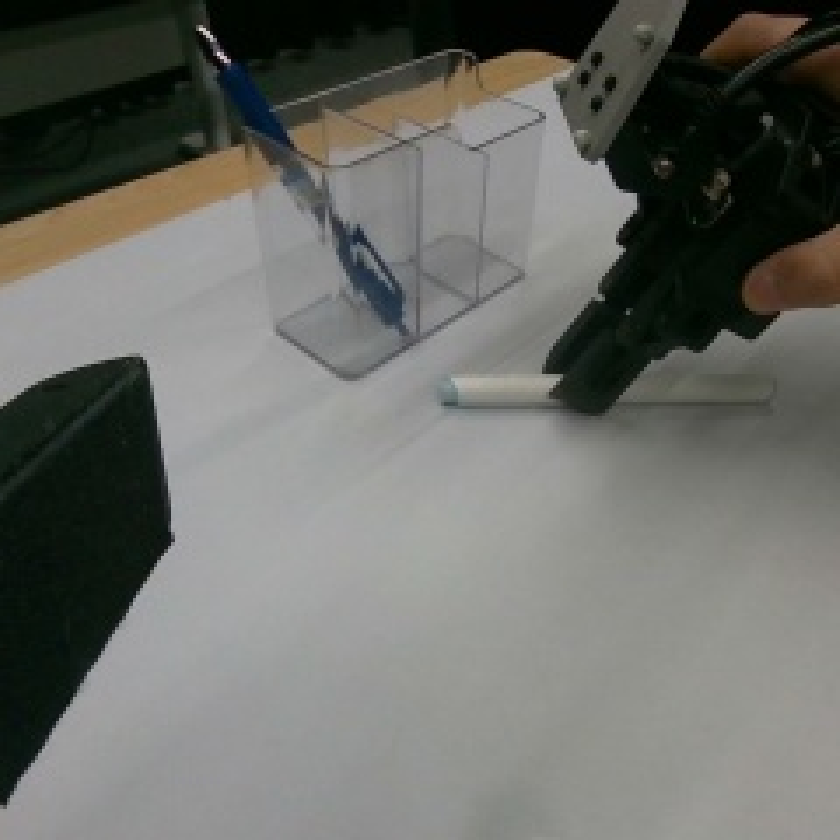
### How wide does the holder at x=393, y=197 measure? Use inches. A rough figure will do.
5 in

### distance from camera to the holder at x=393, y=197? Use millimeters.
299 mm

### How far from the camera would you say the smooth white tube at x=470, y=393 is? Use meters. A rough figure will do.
0.32 m

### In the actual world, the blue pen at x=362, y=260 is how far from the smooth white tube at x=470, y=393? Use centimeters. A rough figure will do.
7 cm

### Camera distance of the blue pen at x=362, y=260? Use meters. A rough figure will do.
0.31 m

